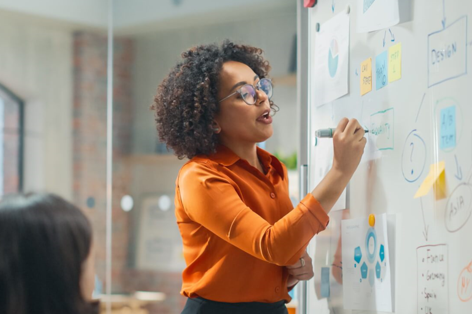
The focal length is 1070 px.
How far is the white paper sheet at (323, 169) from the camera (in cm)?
267.3
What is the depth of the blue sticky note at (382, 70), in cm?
233.9
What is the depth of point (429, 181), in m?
2.117
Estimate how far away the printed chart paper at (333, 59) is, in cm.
262.0
